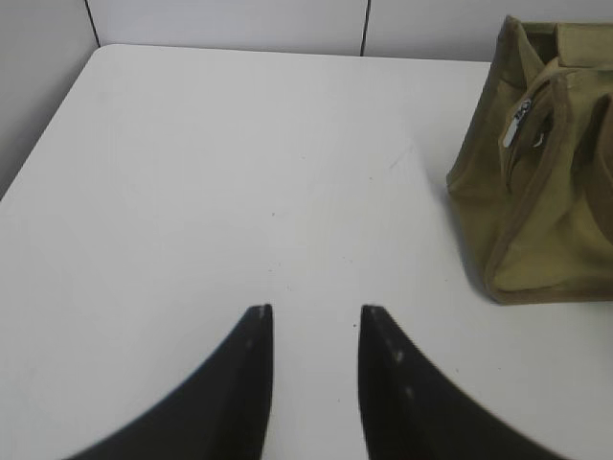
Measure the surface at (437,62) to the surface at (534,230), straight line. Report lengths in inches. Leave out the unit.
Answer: 17.6
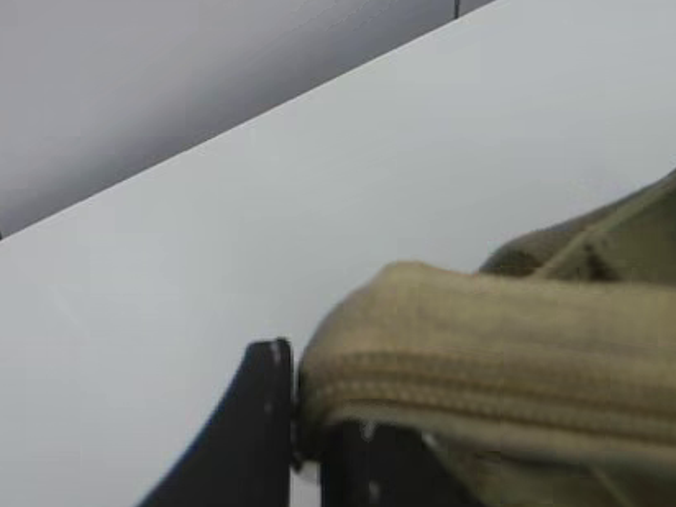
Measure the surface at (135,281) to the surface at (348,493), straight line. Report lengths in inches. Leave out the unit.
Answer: 13.6
